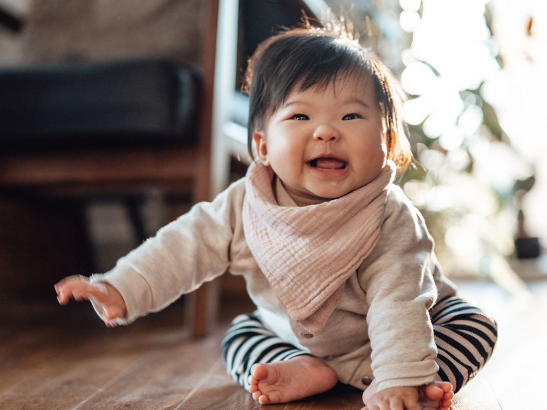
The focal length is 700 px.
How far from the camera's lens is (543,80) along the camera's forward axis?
868 millimetres

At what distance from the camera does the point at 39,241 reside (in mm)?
957

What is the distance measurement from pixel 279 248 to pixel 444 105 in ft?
0.75

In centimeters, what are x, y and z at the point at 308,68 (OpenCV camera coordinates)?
(3, -12, 64)

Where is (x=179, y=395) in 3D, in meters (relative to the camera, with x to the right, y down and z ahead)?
(-0.09, 0.19, 0.68)

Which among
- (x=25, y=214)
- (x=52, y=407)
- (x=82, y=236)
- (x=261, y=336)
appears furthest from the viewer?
(x=25, y=214)

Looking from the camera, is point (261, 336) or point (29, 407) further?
point (261, 336)

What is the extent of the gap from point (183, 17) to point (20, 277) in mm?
618

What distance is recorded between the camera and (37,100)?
99 cm

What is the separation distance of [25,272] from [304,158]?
0.53 m

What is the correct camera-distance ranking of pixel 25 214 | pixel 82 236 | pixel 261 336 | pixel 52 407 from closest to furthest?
pixel 52 407 < pixel 261 336 < pixel 82 236 < pixel 25 214

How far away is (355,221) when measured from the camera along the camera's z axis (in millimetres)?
645

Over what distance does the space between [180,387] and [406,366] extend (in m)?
0.26

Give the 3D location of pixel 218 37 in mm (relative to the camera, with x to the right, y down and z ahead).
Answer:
(-74, -227, 951)

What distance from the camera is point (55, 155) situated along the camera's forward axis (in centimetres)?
103

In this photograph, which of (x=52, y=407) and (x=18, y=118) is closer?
(x=52, y=407)

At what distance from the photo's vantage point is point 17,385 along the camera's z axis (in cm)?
73

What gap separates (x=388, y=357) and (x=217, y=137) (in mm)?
541

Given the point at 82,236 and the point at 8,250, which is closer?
the point at 82,236

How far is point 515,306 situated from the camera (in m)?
1.13

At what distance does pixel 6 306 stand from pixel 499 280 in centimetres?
78

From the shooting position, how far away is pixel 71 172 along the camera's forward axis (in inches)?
40.5

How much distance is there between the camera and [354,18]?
686mm
